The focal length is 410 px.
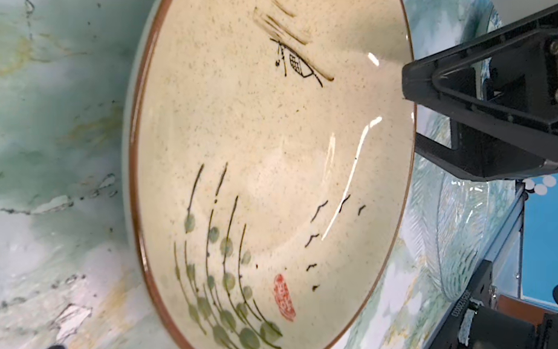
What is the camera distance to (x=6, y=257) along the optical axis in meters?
0.113

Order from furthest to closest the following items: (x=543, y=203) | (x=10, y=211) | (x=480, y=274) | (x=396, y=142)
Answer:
(x=543, y=203), (x=480, y=274), (x=396, y=142), (x=10, y=211)

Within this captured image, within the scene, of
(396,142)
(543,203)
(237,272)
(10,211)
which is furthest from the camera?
(543,203)

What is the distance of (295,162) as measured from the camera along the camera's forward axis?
0.193m

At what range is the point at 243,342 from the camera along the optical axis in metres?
0.157

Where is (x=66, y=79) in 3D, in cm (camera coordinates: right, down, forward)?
(-6.3, -2.7, 11.7)

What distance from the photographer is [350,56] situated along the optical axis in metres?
0.200

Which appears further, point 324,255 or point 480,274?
point 480,274

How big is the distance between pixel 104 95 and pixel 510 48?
0.183 m

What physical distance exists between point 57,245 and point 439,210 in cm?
32.9

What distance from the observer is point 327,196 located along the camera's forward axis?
0.211 m

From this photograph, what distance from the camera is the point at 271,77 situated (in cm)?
17.2

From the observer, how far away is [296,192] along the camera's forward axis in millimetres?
197

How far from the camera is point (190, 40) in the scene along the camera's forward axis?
0.452ft

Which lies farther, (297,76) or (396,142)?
(396,142)

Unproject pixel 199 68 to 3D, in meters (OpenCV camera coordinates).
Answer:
(-0.028, -0.037, 0.143)

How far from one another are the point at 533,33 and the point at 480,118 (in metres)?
0.043

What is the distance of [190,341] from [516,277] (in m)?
0.712

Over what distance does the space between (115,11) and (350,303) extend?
158 millimetres

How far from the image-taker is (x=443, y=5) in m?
0.331

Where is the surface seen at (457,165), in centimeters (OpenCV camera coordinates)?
(10.4, -0.6, 24.2)

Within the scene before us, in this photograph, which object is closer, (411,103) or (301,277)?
(301,277)

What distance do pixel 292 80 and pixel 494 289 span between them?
0.462 metres
